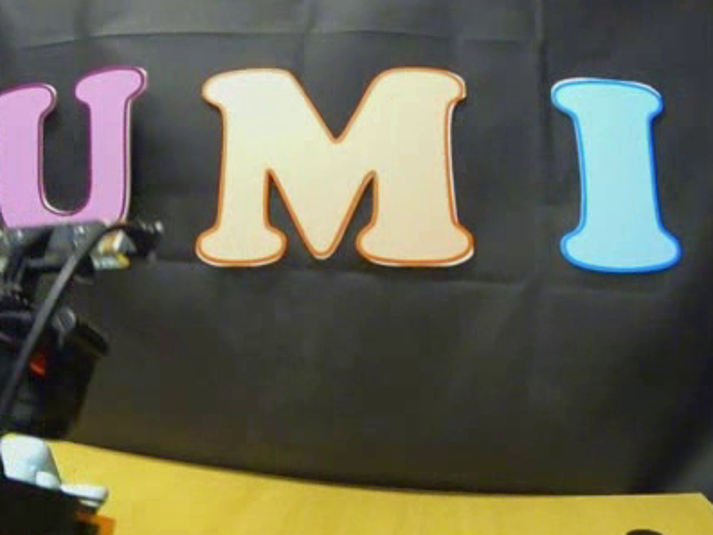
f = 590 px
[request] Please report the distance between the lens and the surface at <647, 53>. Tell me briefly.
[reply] Estimated at 77.1 cm.
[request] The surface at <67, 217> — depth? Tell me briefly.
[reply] 76.9 cm.
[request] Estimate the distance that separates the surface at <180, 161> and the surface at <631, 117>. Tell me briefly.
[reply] Straight line: 63.9 cm.
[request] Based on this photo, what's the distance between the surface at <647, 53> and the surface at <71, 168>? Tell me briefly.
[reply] 89.5 cm
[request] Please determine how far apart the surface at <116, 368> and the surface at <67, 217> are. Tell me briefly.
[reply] Straight line: 26.2 cm.
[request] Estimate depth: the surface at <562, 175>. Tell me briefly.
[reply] 73.8 cm, roughly.
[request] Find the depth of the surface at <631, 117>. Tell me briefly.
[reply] Close to 74.6 cm.
